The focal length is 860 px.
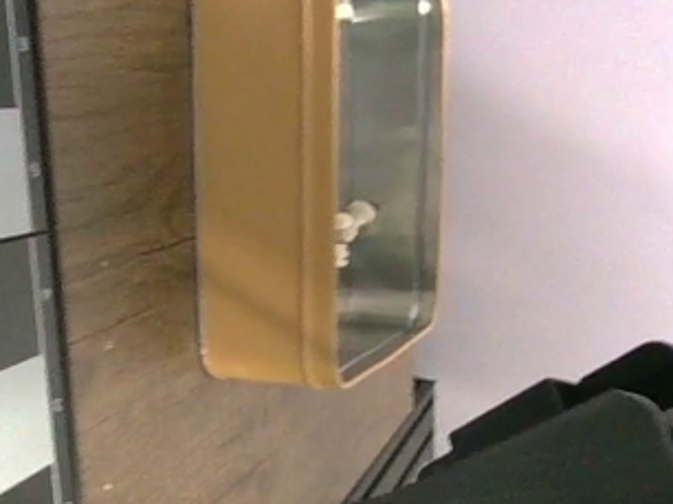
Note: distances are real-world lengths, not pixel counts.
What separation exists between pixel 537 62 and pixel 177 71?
0.42 metres

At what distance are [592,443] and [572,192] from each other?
1.923 feet

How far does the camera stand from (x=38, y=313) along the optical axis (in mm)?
224

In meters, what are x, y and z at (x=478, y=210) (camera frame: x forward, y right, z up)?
(0.712, 0.109, 0.031)

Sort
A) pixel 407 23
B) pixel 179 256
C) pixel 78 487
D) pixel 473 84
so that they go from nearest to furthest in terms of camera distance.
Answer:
pixel 78 487, pixel 179 256, pixel 407 23, pixel 473 84

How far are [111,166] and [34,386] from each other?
91 millimetres

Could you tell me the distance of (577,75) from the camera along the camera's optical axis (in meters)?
0.68

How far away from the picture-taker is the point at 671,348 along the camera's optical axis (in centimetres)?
15.7

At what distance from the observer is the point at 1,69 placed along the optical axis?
0.21 m

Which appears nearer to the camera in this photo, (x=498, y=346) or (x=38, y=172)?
(x=38, y=172)

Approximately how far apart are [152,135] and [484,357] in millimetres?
484

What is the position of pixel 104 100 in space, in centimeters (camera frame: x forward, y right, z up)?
(28.0, -7.6, 5.0)

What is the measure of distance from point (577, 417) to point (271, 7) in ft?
0.77

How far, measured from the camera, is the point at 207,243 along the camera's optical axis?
0.34 m

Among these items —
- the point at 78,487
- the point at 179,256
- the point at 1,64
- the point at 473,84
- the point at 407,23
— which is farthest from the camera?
the point at 473,84

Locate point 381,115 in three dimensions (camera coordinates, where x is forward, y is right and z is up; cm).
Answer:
(50.0, 2.3, 7.5)

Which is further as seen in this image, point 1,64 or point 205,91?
point 205,91

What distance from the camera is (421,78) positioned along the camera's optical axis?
49.1 centimetres

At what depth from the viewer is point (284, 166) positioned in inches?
12.89

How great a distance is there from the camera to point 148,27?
30.6 cm

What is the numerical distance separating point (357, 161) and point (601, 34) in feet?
0.85

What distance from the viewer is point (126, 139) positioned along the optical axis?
29.4cm
